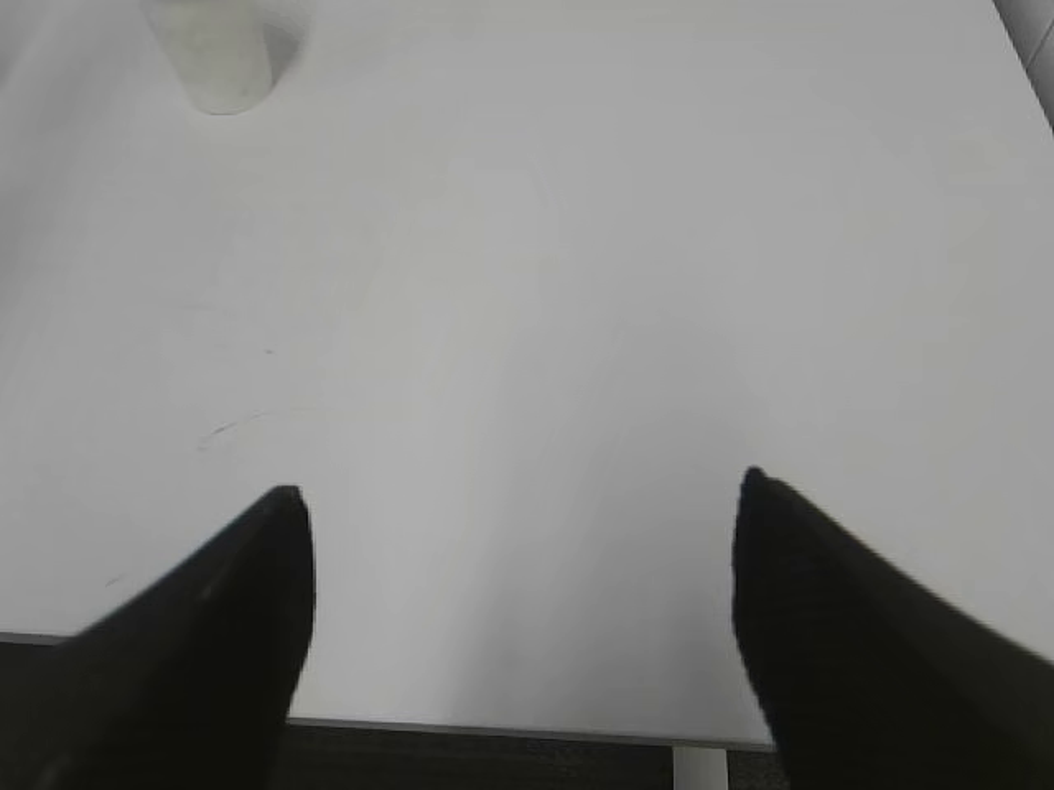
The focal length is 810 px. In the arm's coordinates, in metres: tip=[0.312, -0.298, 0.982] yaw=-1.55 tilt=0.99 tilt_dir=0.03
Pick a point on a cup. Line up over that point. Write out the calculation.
Cup: at (216, 56)
Spot straight below the gripper: (520, 741)
Gap right in the image ~ -0.165 m
Gap up in the image ~ 0.350 m
Image right, in the arm's axes = (cos(yaw), sin(yaw)) = (cos(-1.55), sin(-1.55)) = (0.021, -1.000)
Image up, in the arm's axes = (-sin(yaw), cos(yaw)) = (1.000, 0.021)
Move = gap right * image right + gap up * image up = -0.165 * (0.021, -1.000) + 0.350 * (1.000, 0.021) = (0.347, 0.172) m
Goal = tip + move = (0.312, -0.298) + (0.347, 0.172) = (0.659, -0.126) m
Distance to move = sqrt(0.347**2 + 0.172**2) = 0.387 m
Already lined up (within 0.02 m)? 0.387 >= 0.02, so no
